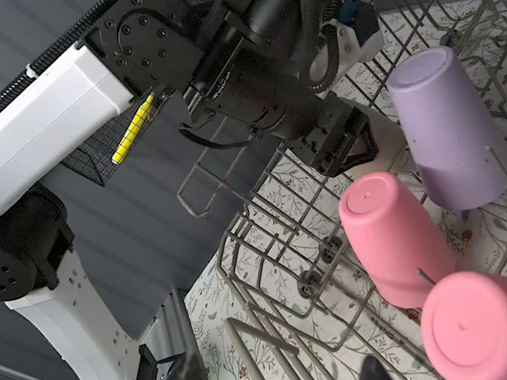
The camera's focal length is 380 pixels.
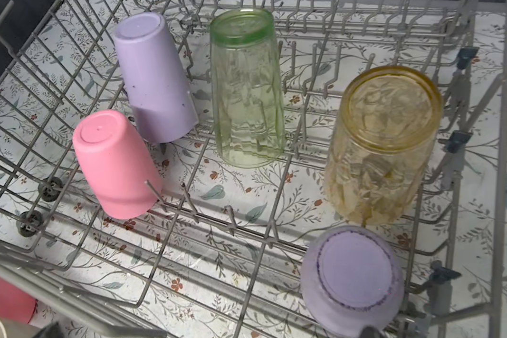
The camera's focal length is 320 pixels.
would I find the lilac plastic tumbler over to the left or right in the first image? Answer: Right
